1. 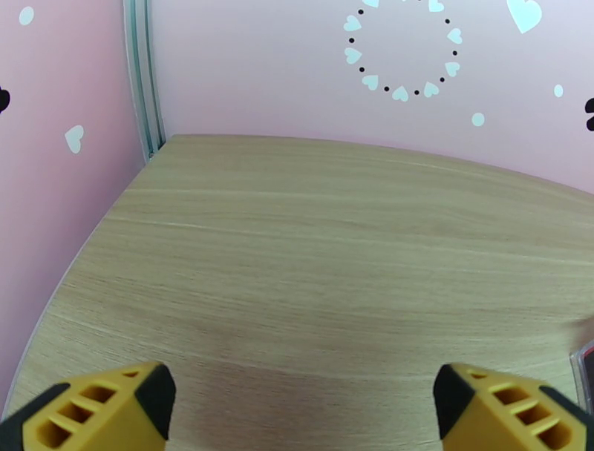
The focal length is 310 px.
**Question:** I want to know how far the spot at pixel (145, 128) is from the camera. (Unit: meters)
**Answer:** 0.423

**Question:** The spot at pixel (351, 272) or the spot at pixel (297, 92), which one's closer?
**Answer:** spot at pixel (351, 272)

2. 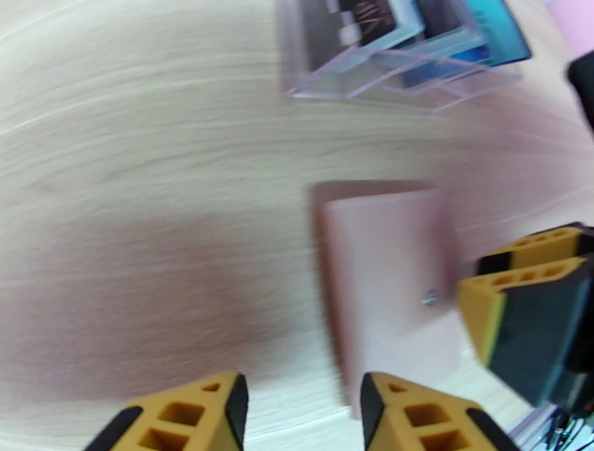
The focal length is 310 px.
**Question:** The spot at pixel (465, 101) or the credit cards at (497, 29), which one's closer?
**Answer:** credit cards at (497, 29)

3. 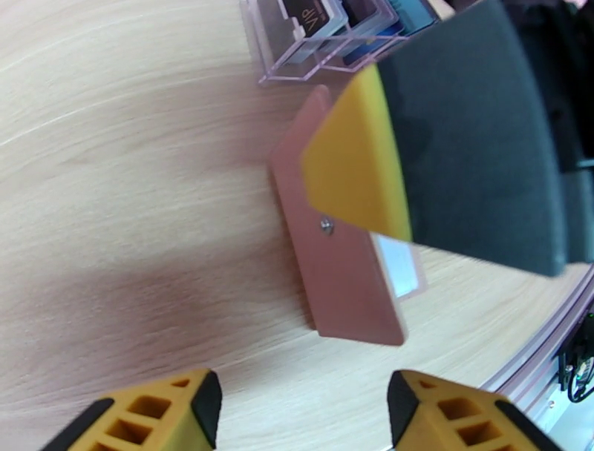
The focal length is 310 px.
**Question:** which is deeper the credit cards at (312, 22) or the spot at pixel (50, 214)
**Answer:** credit cards at (312, 22)

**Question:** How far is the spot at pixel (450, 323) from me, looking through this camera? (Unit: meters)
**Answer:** 0.202

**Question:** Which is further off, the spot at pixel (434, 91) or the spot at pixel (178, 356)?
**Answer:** spot at pixel (178, 356)

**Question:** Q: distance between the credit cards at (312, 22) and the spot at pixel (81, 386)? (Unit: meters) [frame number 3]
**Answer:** 0.262

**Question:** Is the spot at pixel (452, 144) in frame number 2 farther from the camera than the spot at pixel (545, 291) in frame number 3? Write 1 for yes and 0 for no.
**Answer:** 0

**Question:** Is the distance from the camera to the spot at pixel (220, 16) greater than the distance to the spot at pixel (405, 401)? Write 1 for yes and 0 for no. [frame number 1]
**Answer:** 1

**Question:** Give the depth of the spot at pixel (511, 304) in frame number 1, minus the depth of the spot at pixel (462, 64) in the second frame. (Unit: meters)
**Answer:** 0.110

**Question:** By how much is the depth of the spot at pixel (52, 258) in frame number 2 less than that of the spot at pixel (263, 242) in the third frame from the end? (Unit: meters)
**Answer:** 0.172

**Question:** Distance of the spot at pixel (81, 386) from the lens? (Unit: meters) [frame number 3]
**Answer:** 0.126

